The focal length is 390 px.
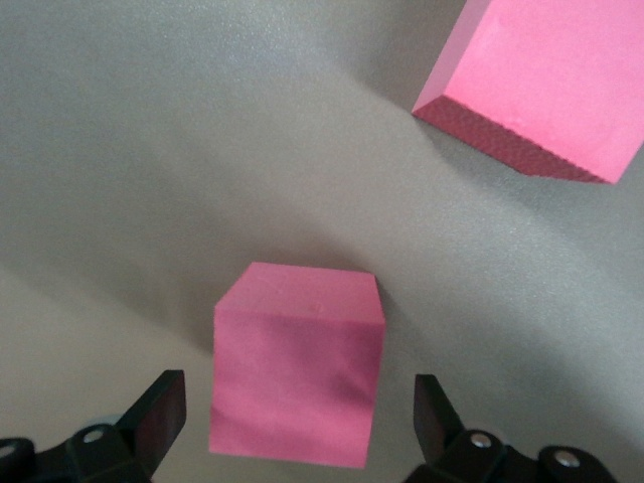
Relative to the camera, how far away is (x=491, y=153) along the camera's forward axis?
0.165 metres

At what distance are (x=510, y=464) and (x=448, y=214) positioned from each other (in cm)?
10.8

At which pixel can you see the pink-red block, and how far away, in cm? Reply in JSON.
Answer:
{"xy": [298, 363], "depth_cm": 13.5}

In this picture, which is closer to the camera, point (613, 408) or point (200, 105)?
point (200, 105)

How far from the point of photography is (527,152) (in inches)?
5.16

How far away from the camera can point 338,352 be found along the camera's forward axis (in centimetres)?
13.4

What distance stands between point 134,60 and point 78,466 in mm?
158

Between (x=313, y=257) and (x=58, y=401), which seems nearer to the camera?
(x=313, y=257)

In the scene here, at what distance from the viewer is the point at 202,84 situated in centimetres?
17.2

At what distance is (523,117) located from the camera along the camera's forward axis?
0.376 ft

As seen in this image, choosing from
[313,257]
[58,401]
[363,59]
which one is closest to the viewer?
[363,59]

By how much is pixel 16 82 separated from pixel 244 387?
170 mm

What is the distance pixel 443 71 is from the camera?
134mm

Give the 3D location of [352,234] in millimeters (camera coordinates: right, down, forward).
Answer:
(13, -5, 185)

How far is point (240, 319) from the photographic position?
0.438 feet

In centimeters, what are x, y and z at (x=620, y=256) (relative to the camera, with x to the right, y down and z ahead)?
(13.9, 0.5, 18.2)

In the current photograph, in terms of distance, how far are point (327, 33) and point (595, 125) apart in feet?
0.357

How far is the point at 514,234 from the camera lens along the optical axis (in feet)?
0.596
